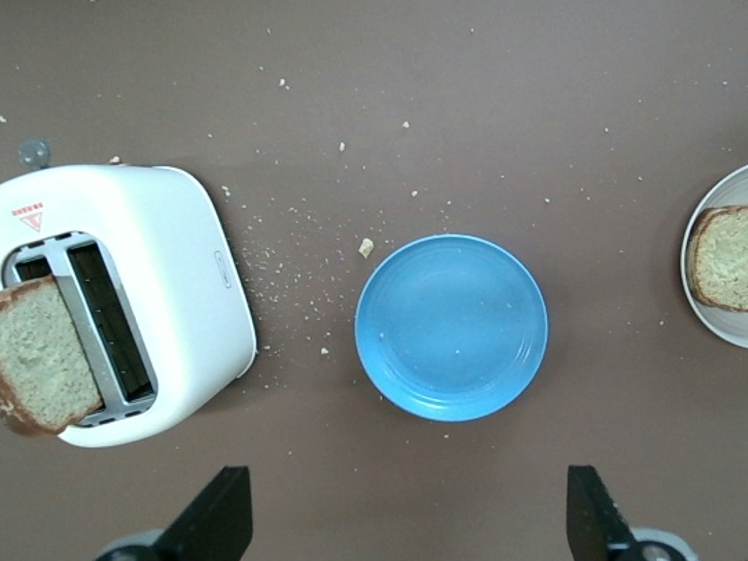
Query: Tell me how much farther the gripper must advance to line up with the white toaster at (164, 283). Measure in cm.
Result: 25.7 centimetres
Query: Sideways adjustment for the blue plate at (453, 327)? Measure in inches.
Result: right: 0.7 inches
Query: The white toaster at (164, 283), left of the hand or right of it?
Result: left
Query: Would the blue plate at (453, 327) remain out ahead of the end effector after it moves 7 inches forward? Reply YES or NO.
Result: YES
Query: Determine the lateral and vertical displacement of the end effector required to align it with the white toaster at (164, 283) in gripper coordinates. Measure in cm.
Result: left: 21.0 centimetres, up: 3.3 centimetres
